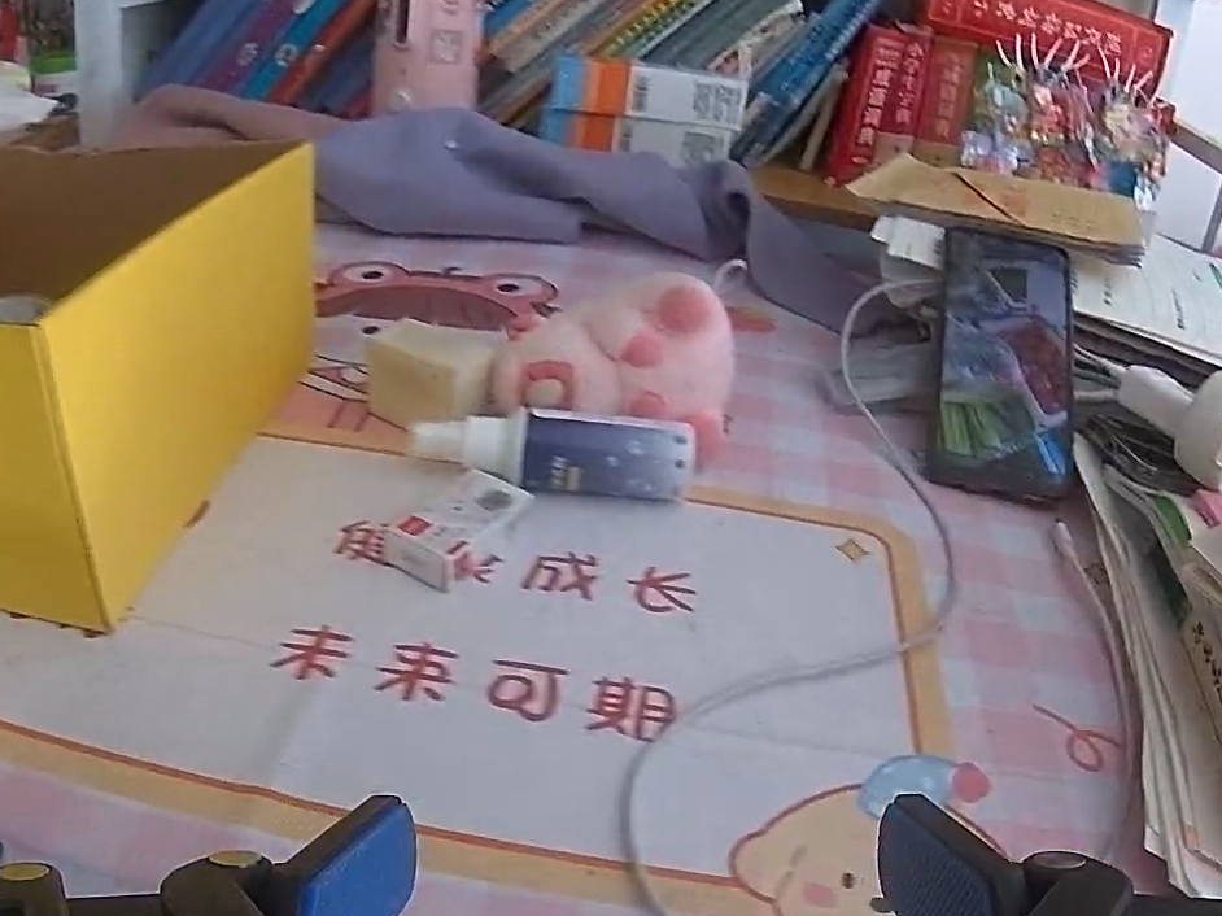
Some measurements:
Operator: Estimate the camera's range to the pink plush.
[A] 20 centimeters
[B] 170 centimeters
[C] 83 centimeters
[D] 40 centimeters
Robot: [D]
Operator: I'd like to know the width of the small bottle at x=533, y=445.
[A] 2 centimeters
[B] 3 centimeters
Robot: [B]
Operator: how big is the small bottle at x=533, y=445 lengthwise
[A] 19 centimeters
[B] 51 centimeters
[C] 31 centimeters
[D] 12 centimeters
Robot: [D]
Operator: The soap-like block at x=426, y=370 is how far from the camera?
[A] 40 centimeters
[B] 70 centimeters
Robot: [A]
